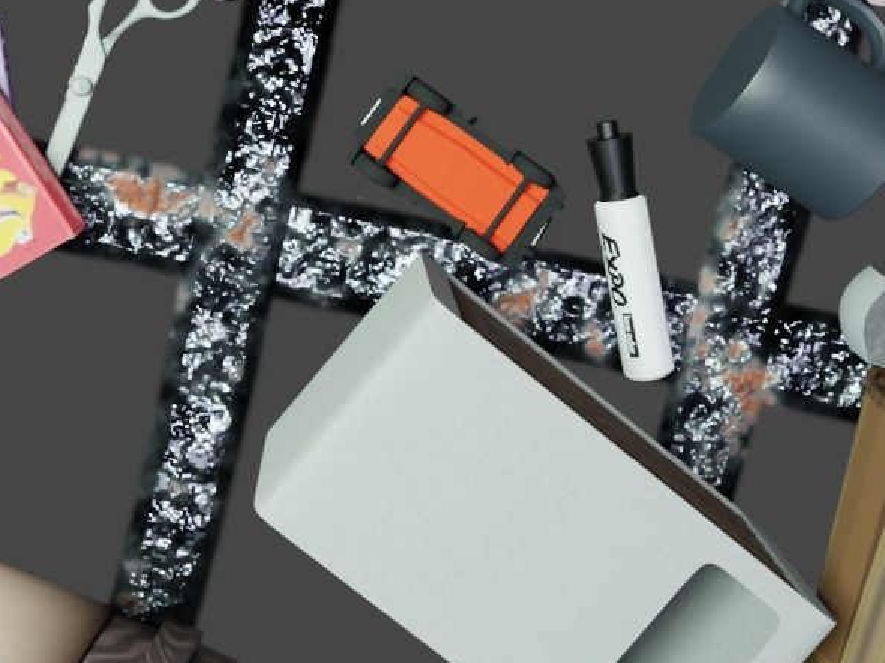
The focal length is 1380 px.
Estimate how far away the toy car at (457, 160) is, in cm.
64.0
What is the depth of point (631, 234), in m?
0.652
